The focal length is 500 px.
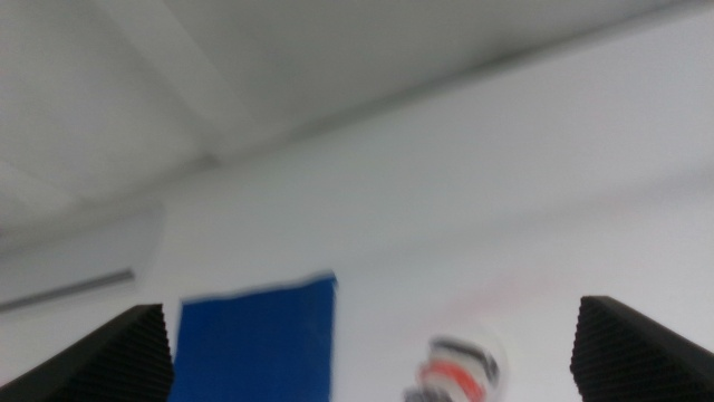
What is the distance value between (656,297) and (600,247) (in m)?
0.054

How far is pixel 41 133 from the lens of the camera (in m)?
0.636

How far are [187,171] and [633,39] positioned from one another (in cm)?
55.1

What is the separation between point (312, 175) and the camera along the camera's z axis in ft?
1.951

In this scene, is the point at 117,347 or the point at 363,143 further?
the point at 363,143

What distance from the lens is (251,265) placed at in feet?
1.827

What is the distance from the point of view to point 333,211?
55.1cm

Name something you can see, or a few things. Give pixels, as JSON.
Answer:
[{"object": "red band", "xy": [454, 371]}]

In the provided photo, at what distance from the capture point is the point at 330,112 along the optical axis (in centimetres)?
59.7

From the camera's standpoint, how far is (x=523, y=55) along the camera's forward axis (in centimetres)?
54.7

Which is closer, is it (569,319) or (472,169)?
(569,319)

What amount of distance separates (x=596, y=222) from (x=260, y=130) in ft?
1.288

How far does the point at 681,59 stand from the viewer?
45.7cm

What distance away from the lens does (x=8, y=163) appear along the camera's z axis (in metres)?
0.686

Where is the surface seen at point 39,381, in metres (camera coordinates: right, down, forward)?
(-0.051, 0.029, 0.081)

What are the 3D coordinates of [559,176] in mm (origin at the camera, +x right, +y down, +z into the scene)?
(179, -20, 449)

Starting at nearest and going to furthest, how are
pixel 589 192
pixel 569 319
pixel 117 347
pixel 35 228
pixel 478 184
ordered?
1. pixel 117 347
2. pixel 569 319
3. pixel 589 192
4. pixel 478 184
5. pixel 35 228

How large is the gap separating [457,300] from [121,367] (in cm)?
36.4
